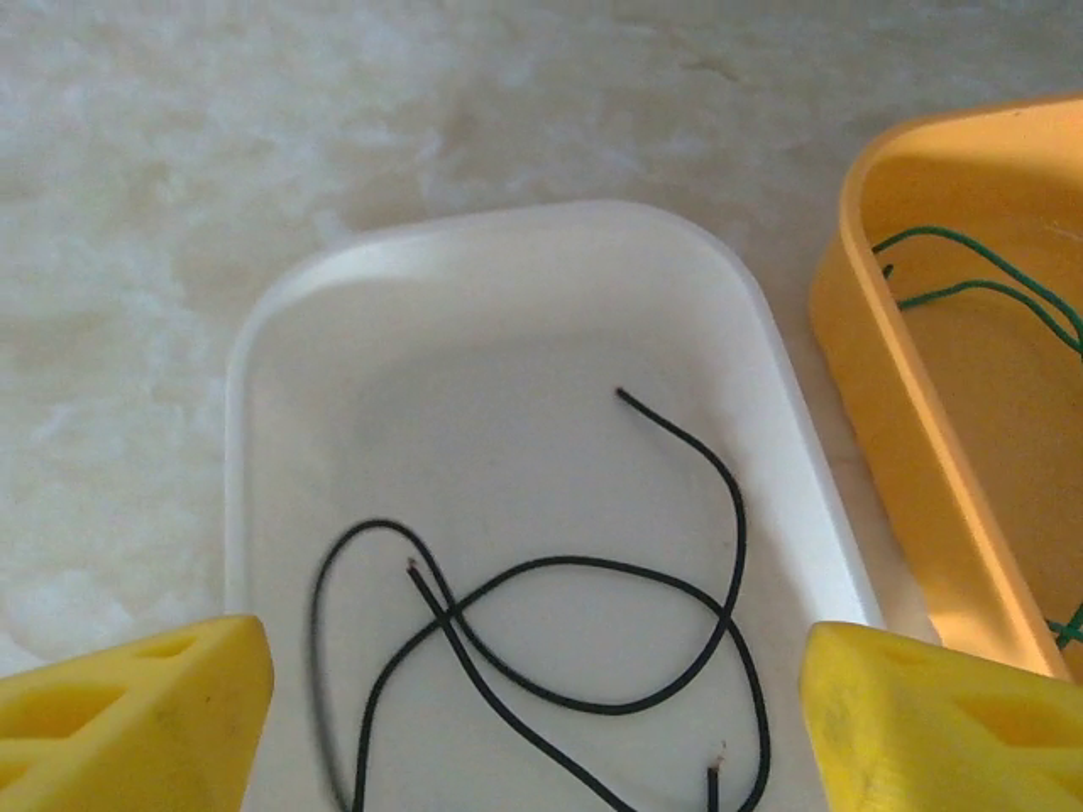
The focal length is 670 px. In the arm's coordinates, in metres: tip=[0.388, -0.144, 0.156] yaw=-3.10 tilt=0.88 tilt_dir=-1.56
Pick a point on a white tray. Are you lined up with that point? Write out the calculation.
White tray: pixel (491, 229)
Going straight down, the gripper lands at: (519, 687)
Gap right in the picture ≈ -0.011 m
Gap up in the picture ≈ 0.136 m
Picture right, in the arm's axes = (cos(yaw), sin(yaw)) = (cos(-3.10), sin(-3.10)) = (-0.999, -0.042)
Picture up, in the arm's axes = (-sin(yaw), cos(yaw)) = (0.042, -0.999)
Move = gap right × picture right + gap up × picture up = -0.011 × (-0.999, -0.042) + 0.136 × (0.042, -0.999) = (0.017, -0.135) m
Goal = tip + move = (0.388, -0.144) + (0.017, -0.135) = (0.405, -0.279) m
Distance to move = √(0.017² + (-0.135)²) = 0.136 m
Lined up (within 0.02 m)? 0.136 ≥ 0.02, so no
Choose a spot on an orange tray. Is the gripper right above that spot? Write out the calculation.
Orange tray: pixel (880, 389)
Going straight down, the gripper lands at: (519, 687)
Gap right in the picture ≈ 0.118 m
Gap up in the picture ≈ 0.090 m
Picture right, in the arm's axes = (cos(yaw), sin(yaw)) = (cos(-3.10), sin(-3.10)) = (-0.999, -0.042)
Picture up, in the arm's axes = (-sin(yaw), cos(yaw)) = (0.042, -0.999)
Move = gap right × picture right + gap up × picture up = 0.118 × (-0.999, -0.042) + 0.090 × (0.042, -0.999) = (-0.114, -0.095) m
Goal = tip + move = (0.388, -0.144) + (-0.114, -0.095) = (0.274, -0.239) m
Distance to move = √((-0.114)² + (-0.095)²) = 0.148 m
Lined up (within 0.02 m)? 0.148 ≥ 0.02, so no
